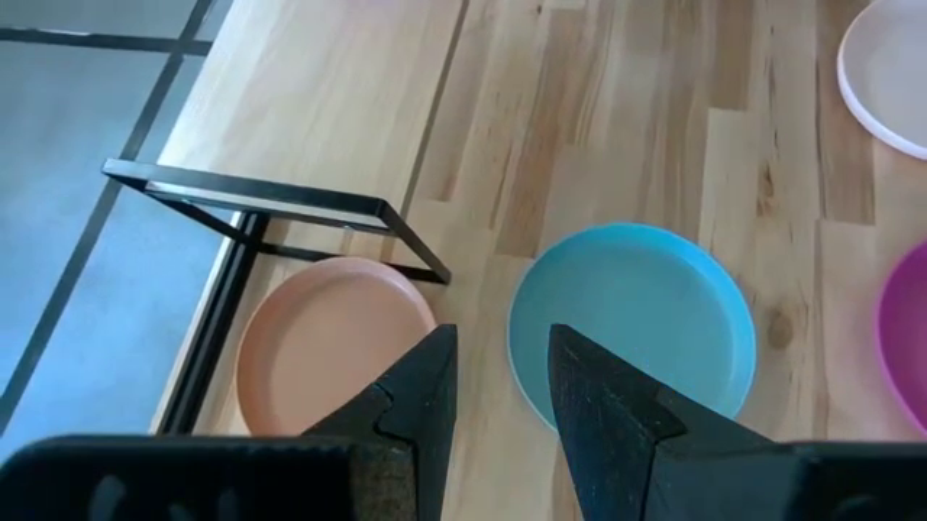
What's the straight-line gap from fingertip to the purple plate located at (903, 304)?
approximately 0.395 m
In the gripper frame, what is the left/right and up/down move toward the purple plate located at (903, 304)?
0.315 m right; 0.091 m down
